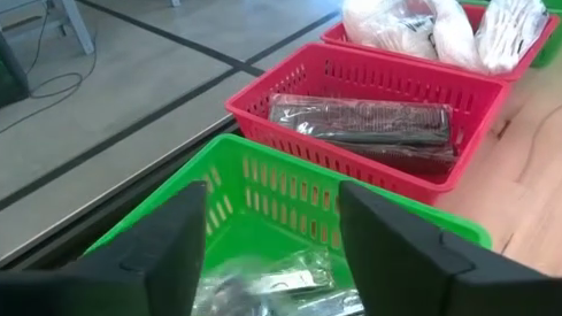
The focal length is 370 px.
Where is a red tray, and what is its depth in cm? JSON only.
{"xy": [325, 70], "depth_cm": 32.0}
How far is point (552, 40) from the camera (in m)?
0.313
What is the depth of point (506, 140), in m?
0.271
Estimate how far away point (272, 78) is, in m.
0.293
